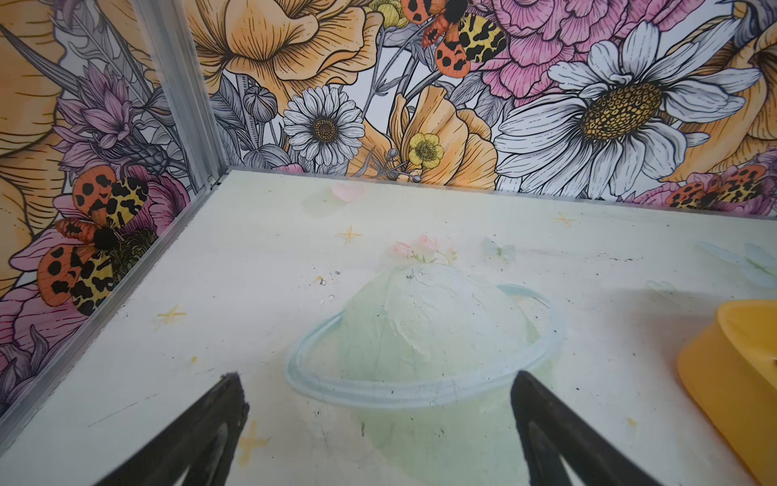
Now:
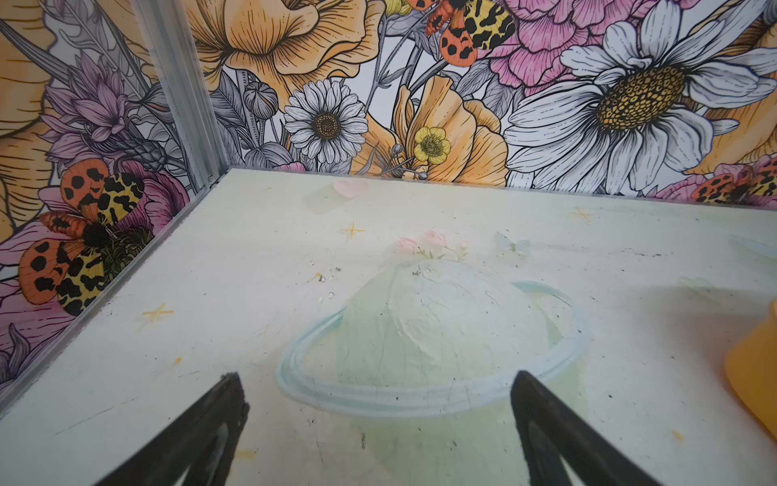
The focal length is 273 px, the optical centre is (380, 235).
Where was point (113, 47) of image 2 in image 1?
[118, 55]
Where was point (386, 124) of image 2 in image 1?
[382, 129]
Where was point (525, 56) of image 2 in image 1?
[515, 70]
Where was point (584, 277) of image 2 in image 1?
[562, 281]
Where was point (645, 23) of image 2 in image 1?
[626, 43]
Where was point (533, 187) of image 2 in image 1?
[520, 191]
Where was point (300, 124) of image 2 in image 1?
[299, 127]
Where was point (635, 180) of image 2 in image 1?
[615, 186]
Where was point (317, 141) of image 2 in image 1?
[315, 144]
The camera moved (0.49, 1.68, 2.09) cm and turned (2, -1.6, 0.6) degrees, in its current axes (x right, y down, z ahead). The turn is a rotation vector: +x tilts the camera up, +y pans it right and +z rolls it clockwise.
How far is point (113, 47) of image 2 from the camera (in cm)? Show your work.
Match in image 1: (118, 55)
Lens distortion: small, but non-square pixels can throw off triangulation
Depth ≈ 29.0 cm
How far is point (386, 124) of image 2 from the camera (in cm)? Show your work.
Match in image 1: (382, 129)
Lens distortion: small
With the camera's turn undone = (382, 129) rotated by (-2, 1.6, -0.6) degrees = (389, 140)
Parallax in y = 140 − 124 = 16 px
Pixels from centre = 140 − 235 = -95 px
Depth = (focal length × move down − pixels from centre × move ahead) ÷ parallax = (273 × 1.68 − (-95) × 2.09) ÷ 16 = (458.64 − (-198.55)) ÷ 16 = 657.19 ÷ 16 = 41.1 cm
